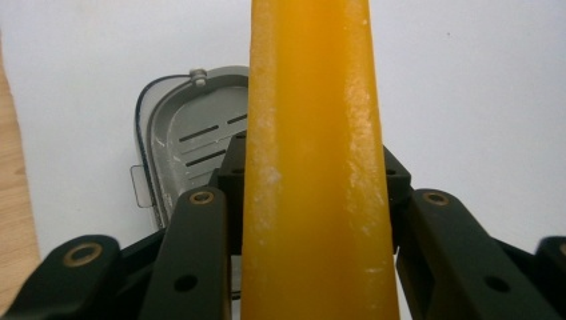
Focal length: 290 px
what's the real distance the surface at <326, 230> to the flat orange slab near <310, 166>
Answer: 1.6 cm
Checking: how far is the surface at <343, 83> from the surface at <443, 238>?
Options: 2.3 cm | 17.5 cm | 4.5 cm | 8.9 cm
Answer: 4.5 cm
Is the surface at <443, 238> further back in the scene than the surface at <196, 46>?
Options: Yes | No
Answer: No
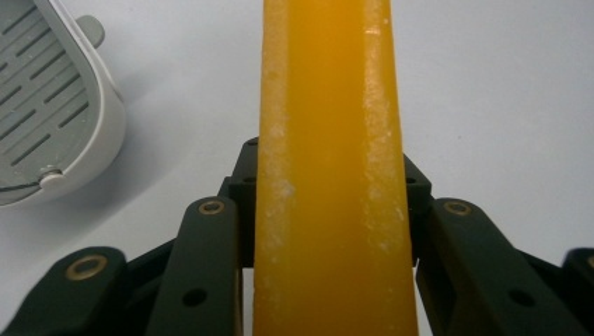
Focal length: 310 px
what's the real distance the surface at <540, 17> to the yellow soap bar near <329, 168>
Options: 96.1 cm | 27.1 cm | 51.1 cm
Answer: 27.1 cm
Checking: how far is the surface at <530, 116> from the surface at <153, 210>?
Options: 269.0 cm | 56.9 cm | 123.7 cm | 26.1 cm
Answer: 26.1 cm
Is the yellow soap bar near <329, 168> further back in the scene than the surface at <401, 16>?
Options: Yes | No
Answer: No
